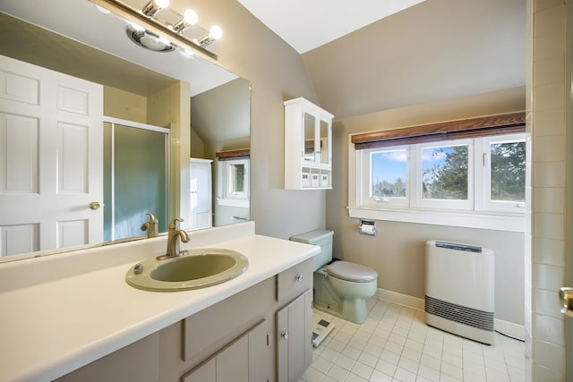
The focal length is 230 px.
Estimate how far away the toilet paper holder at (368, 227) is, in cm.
235.7
